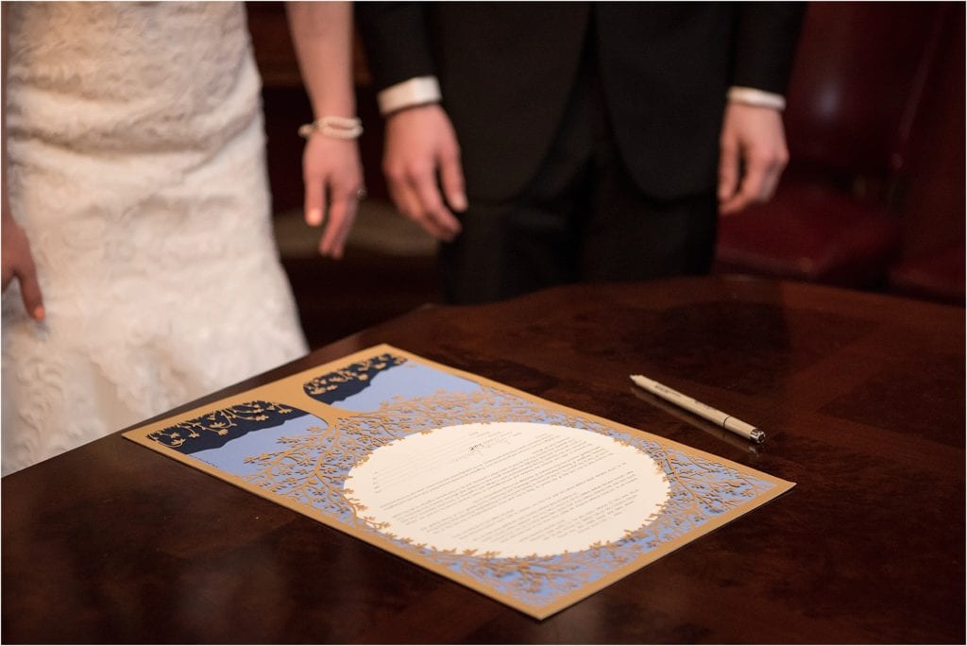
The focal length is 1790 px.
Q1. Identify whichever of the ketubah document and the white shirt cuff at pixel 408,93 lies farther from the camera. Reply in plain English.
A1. I think the white shirt cuff.

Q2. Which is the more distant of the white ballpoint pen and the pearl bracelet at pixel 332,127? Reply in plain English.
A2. The pearl bracelet, I'd say.

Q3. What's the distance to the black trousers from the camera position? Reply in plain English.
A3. About 2.36 m from the camera.

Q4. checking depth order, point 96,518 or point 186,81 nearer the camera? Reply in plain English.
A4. Point 96,518 is closest.

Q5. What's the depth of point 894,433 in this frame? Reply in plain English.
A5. That's 1.55 m.

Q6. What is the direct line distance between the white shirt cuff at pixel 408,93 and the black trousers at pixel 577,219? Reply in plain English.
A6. About 0.30 m apart.

